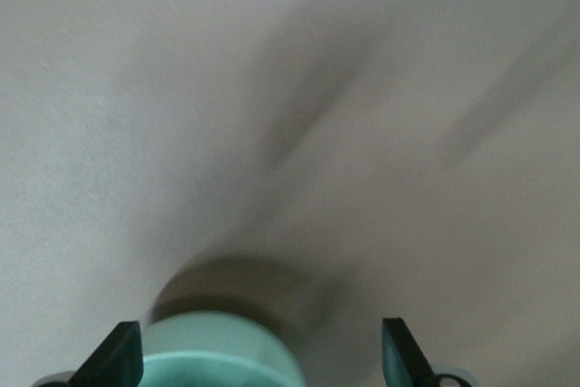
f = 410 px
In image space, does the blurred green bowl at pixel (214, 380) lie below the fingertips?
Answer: yes
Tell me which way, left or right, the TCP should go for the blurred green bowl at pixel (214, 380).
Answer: left
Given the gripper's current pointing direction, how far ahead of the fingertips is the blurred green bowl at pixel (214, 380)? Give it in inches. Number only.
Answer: 3.0
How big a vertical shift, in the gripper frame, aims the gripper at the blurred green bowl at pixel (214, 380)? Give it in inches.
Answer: 2.9 down
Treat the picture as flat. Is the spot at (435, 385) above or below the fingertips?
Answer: below
